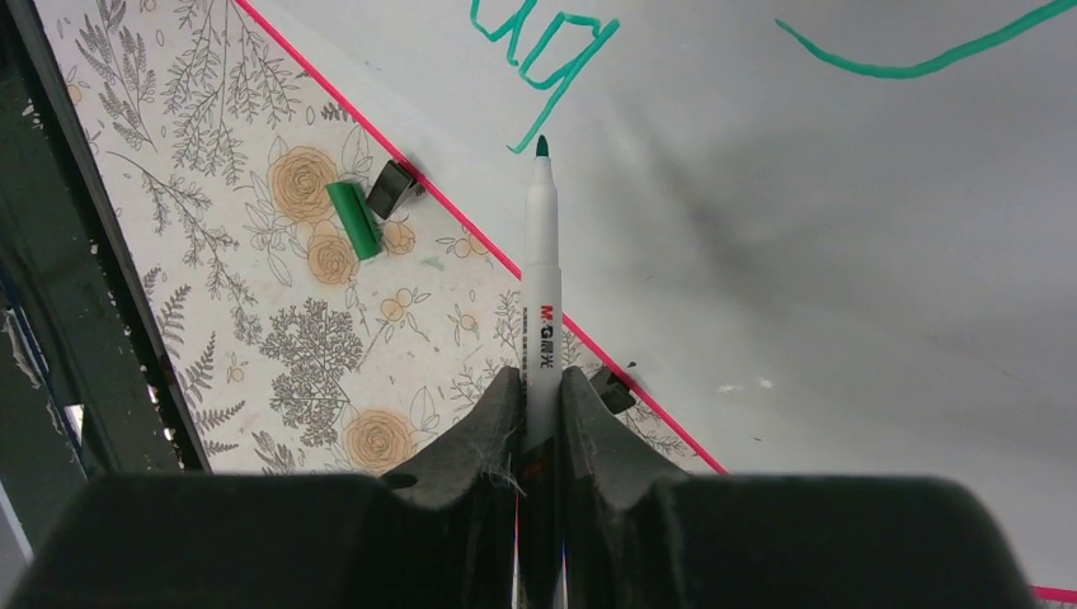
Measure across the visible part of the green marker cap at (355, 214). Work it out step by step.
Real span: about 4.1 cm
Opposite edges: (340, 181), (374, 255)
Apparent span = sqrt((374 - 340)^2 + (255 - 181)^2) = 81 px
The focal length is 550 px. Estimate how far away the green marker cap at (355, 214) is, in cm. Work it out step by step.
Distance from the camera = focal length * real span / apparent span = 550 * 4.1 / 81 = 27.8 cm
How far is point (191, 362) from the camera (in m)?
0.316
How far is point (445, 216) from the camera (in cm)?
28.6
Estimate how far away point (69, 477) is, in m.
0.333
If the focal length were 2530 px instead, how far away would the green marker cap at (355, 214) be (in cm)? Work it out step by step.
Distance from the camera = focal length * real span / apparent span = 2530 * 4.1 / 81 = 128.1 cm
